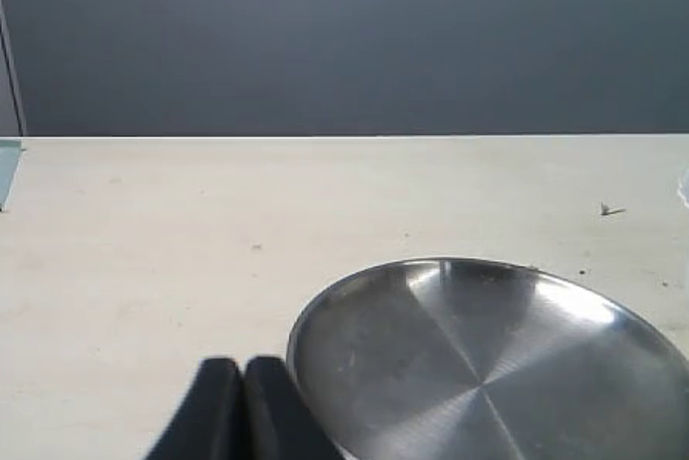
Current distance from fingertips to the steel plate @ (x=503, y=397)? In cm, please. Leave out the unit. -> 31.4
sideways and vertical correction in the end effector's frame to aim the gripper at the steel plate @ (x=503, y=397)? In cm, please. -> right: 13.9, down: 15.6
